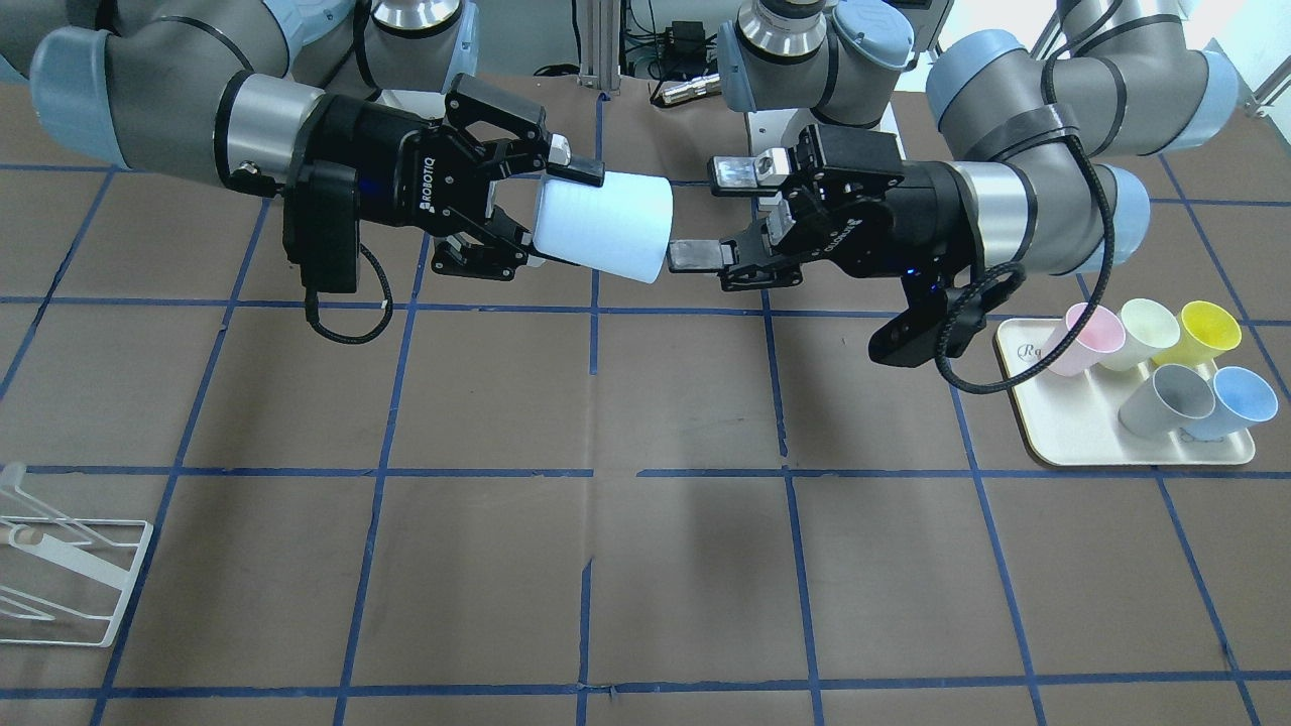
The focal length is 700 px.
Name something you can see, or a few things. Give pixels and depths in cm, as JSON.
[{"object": "grey plastic cup", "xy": [1171, 393], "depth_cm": 88.6}, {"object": "pale green plastic cup", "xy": [1148, 328], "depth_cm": 93.0}, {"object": "aluminium frame post", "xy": [600, 20], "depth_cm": 109.4}, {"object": "yellow plastic cup", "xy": [1206, 331], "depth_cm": 93.7}, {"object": "white wire cup rack", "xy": [107, 553], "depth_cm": 77.2}]
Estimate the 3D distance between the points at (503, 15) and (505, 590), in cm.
212.6
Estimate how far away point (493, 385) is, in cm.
90.6
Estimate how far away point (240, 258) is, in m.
0.99
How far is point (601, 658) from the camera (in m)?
0.75
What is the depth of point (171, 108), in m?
0.41
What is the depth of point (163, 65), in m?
0.41
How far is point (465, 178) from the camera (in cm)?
45.1
